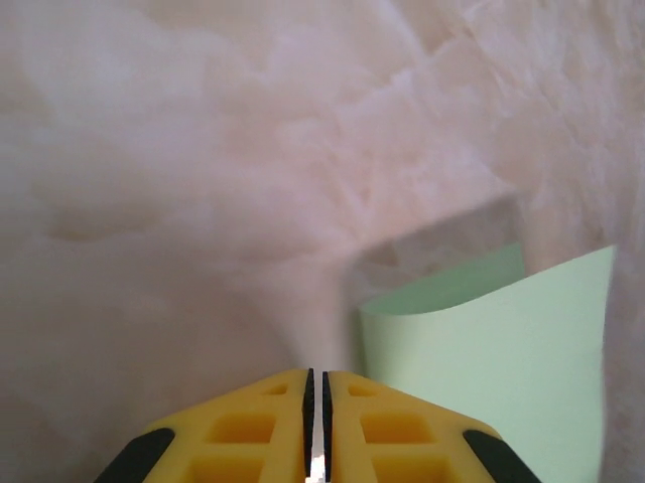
Say which is more distant from the camera: the point at [91, 148] or the point at [265, 193].

the point at [265, 193]

Looking at this photo, is the point at [123, 271] or the point at [604, 203] farther from where the picture was taken?

the point at [604, 203]

Depth to the point at [242, 182], please. (in cm)

9.3 cm

The point at [301, 356] and the point at [614, 358]: distance, in cm?

19.2 cm

Which one's nearer, the point at [301, 356] or the point at [614, 358]?

the point at [301, 356]

How far are the point at [604, 203] and the point at [123, 271] from each other, in cm?

23.5 cm

